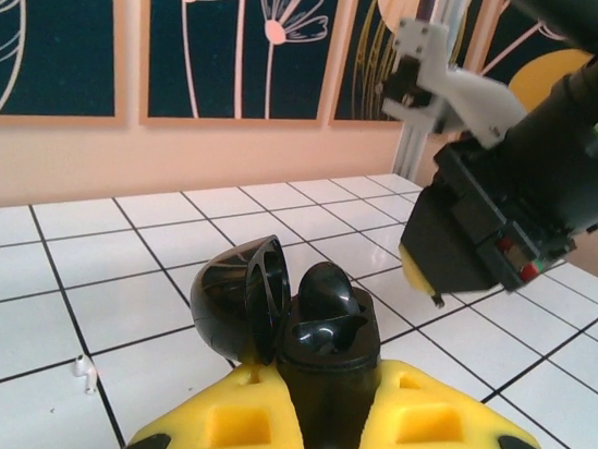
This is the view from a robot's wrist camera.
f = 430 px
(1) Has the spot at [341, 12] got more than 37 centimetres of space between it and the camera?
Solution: yes
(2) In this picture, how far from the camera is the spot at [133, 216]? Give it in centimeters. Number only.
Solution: 57.6
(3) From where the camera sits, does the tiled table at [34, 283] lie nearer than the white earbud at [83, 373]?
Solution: no
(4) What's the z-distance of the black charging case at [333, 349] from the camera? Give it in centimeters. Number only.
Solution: 8.8
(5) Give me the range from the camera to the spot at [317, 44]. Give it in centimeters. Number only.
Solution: 72.3
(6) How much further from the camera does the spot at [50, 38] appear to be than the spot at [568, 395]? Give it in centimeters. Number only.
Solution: 10.4
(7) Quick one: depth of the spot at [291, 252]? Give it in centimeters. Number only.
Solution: 56.2
